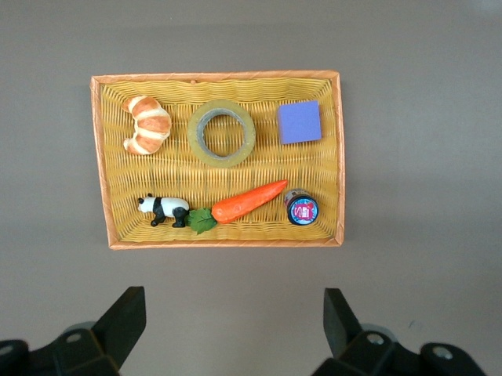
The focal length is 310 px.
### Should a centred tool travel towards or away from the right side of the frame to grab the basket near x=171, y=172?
away from

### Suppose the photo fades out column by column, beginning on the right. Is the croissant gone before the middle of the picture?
no

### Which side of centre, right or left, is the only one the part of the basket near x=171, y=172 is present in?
left

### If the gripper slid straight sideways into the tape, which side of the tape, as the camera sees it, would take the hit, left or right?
right

